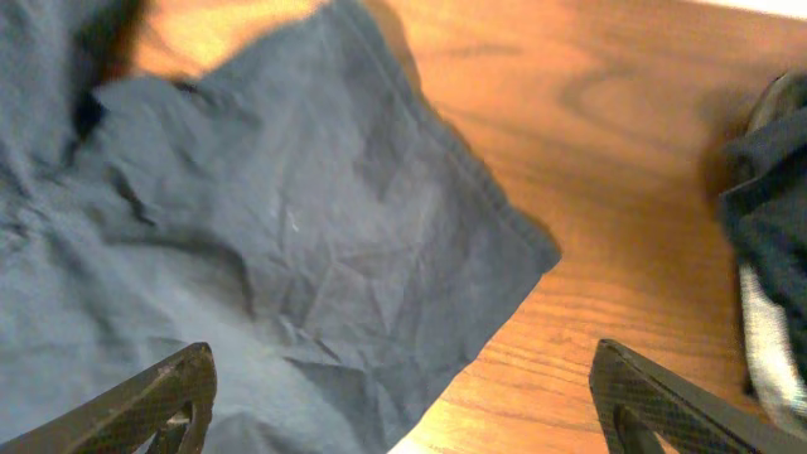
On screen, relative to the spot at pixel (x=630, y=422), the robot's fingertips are higher.
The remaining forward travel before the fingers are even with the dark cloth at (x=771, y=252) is 11cm.
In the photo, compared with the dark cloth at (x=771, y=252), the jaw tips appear lower.
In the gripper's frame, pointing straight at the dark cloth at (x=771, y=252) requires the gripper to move down.
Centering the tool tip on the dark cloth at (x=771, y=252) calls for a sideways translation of 19cm right.
